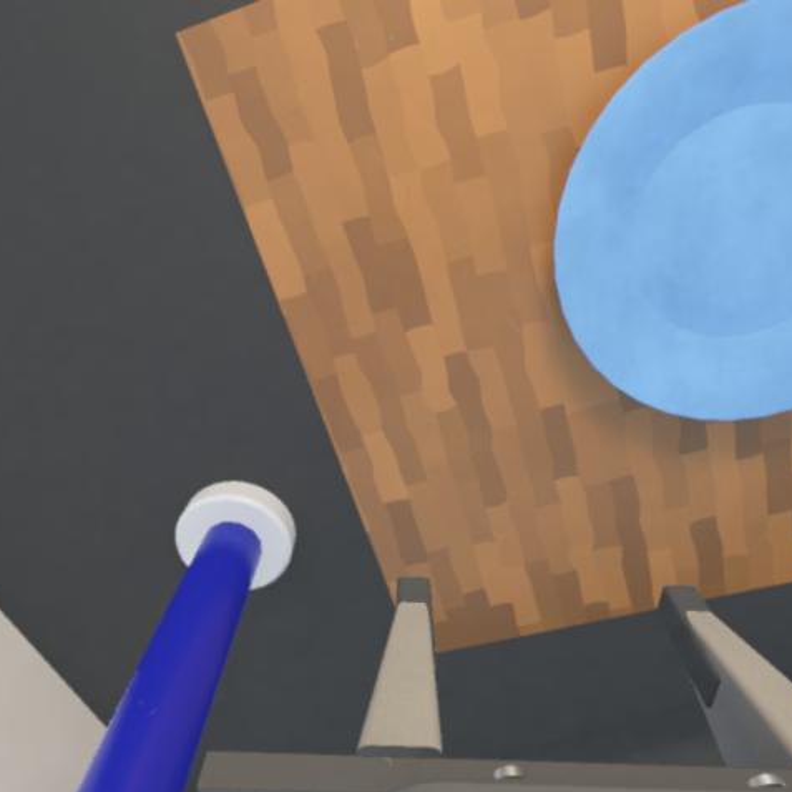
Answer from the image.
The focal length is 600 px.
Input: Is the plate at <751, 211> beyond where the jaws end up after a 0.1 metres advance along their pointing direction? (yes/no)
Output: yes
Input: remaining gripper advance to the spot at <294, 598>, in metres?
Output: 0.291 metres
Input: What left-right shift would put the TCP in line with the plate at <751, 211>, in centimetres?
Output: 18.6 centimetres to the right
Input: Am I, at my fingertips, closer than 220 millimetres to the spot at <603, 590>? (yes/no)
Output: no
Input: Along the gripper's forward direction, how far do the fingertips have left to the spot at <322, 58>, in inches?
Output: 11.8 inches
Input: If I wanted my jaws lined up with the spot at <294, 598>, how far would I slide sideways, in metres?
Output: 0.116 metres to the left
